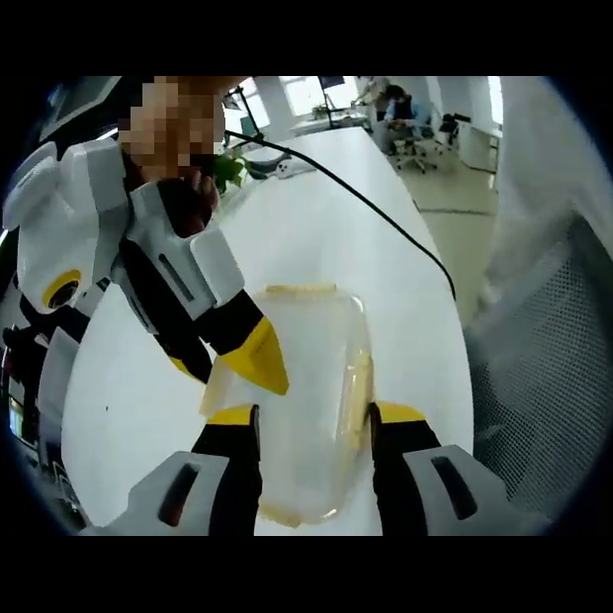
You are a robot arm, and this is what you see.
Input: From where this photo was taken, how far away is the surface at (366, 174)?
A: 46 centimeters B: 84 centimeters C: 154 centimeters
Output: A
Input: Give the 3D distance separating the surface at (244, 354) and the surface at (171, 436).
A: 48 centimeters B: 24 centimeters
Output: B
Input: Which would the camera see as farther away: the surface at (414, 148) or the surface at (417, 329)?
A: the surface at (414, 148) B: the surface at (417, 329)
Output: A
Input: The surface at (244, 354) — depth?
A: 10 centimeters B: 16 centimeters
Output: A
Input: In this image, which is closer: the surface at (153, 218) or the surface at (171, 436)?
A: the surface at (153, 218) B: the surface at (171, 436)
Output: A
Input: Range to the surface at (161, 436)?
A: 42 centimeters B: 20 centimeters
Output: B
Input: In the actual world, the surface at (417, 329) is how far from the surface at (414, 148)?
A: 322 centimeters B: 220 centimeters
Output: A
